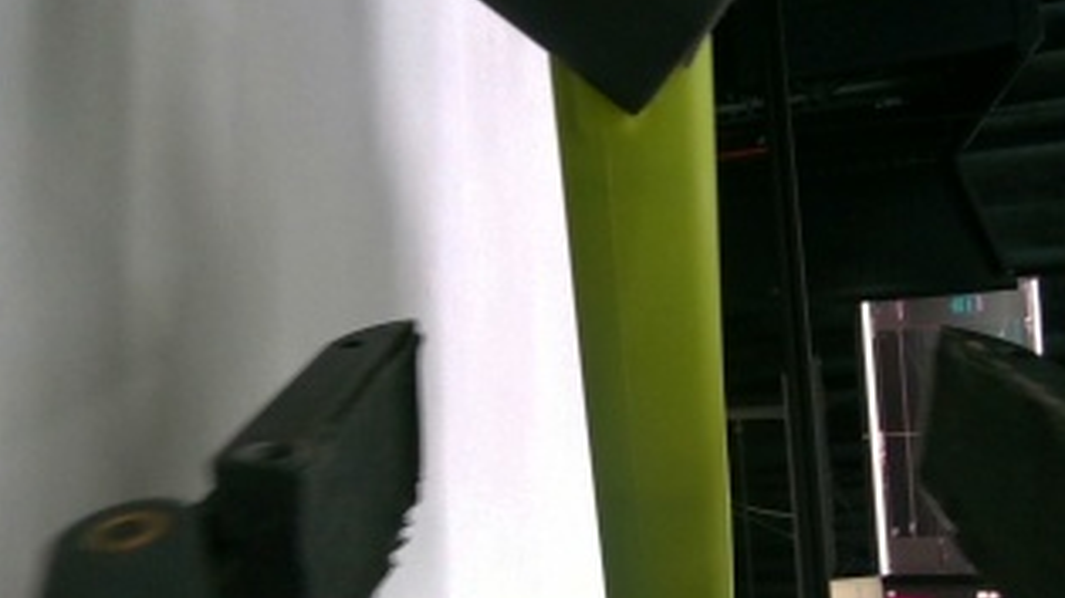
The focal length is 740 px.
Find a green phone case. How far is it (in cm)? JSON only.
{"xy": [640, 167], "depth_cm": 6.1}
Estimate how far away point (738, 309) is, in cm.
150.8
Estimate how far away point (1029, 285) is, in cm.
131.6
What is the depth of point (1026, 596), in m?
0.076
